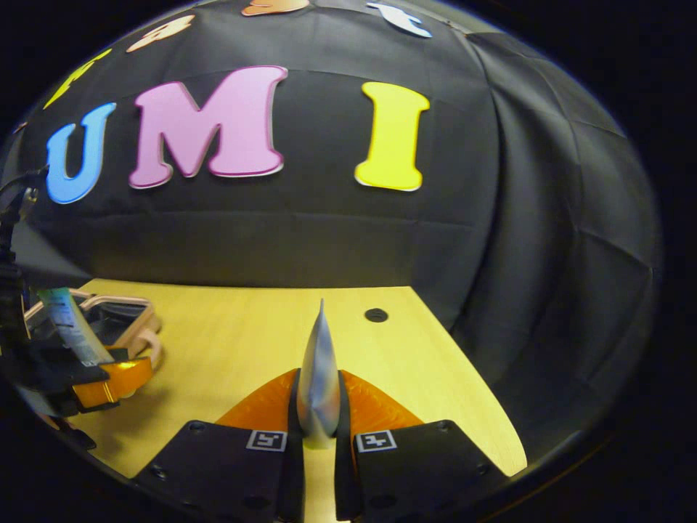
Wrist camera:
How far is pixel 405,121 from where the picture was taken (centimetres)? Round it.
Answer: Around 43 centimetres.
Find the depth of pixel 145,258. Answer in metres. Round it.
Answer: The depth is 0.45 metres.
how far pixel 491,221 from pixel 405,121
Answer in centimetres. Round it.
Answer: It's about 41 centimetres.
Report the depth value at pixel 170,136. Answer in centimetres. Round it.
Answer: It's roughly 31 centimetres from the lens.
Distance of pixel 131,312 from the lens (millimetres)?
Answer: That's 320 millimetres.
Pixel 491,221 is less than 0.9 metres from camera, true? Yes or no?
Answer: yes
